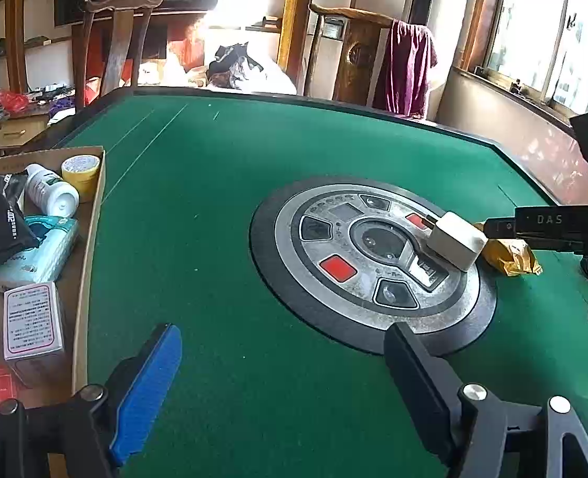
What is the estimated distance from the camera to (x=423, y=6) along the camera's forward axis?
136.9 centimetres

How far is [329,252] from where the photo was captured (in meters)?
0.255

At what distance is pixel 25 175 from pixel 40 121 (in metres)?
2.174

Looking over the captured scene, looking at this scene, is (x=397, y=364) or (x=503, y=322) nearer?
(x=397, y=364)

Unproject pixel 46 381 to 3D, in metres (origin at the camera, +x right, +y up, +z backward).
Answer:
(-0.133, -0.078, -0.124)

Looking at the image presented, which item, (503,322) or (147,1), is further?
(147,1)

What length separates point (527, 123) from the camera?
3.871 ft

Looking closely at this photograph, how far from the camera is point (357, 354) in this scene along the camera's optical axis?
18.8cm

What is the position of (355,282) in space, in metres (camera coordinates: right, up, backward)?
(0.045, -0.032, -0.234)

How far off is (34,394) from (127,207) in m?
0.186

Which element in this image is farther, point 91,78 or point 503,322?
point 91,78

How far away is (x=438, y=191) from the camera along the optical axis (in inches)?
14.99

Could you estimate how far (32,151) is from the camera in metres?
0.327

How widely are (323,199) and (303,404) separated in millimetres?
206

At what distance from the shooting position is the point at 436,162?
1.524 feet

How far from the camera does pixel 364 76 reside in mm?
1123

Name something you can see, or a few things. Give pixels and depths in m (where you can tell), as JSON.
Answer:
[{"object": "packet", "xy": [513, 258], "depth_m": 0.254}, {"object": "cardboard box", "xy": [91, 222]}, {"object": "white block", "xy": [455, 241], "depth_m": 0.261}]

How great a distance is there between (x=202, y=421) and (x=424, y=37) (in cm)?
130.0
